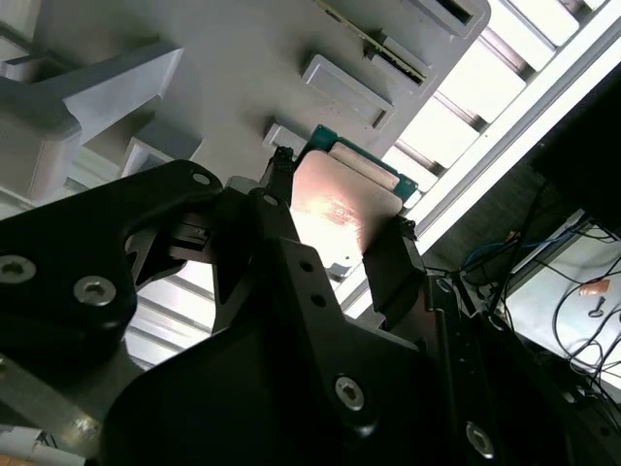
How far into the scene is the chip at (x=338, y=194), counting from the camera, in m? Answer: 0.141 m
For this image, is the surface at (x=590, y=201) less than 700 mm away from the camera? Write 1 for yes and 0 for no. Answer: 0
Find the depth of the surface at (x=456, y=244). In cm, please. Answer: 134.1 cm
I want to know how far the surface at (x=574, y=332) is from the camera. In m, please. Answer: 1.369 m
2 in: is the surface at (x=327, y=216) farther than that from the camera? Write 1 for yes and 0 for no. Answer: 1
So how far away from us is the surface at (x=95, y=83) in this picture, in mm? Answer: 143 mm
